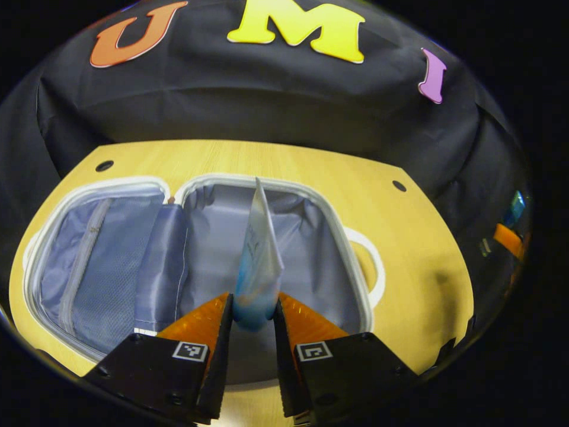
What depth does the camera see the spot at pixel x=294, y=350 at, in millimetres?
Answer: approximately 64 mm
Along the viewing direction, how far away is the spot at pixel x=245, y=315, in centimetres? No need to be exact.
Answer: approximately 11 cm
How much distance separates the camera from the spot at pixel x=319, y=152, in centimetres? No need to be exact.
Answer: approximately 52 cm
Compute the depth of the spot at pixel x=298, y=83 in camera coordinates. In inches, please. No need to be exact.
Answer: approximately 14 in
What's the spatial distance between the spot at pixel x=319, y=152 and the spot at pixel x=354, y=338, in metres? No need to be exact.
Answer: approximately 0.54 m
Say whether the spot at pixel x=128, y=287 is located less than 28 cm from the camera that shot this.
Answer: yes
